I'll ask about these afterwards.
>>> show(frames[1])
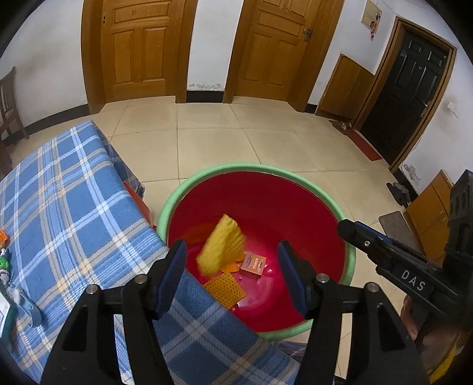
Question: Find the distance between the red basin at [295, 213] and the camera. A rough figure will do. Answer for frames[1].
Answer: 12in

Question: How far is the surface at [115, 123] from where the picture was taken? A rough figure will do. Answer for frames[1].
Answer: 46in

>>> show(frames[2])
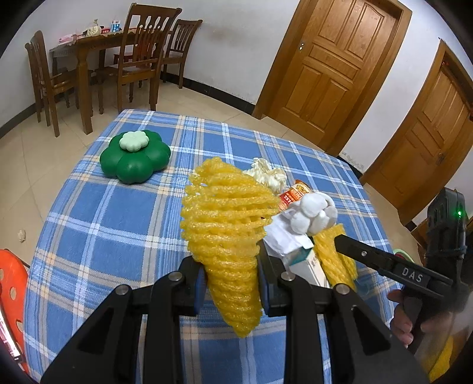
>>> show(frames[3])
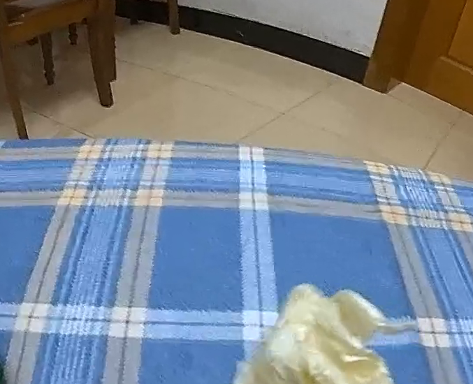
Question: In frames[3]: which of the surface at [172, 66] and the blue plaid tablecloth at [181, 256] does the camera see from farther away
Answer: the surface at [172, 66]

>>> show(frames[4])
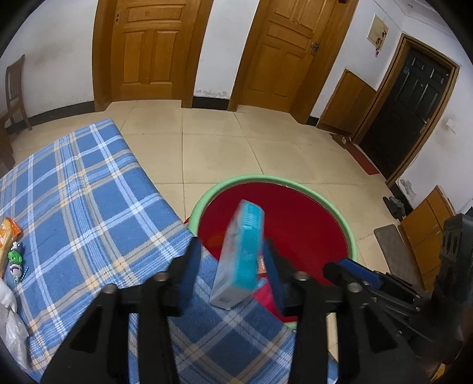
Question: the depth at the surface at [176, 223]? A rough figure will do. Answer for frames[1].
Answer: 9in

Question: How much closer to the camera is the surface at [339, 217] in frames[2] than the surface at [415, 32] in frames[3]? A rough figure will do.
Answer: 55in

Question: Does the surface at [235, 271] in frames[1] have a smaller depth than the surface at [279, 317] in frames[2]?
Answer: nope

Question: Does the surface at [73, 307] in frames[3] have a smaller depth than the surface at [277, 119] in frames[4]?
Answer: yep

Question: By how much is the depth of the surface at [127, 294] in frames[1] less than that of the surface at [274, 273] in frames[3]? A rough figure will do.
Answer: 4in

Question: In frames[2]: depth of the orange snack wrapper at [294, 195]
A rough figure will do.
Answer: 9in

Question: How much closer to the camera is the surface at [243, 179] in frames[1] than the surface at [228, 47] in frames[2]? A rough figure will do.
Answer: 45in

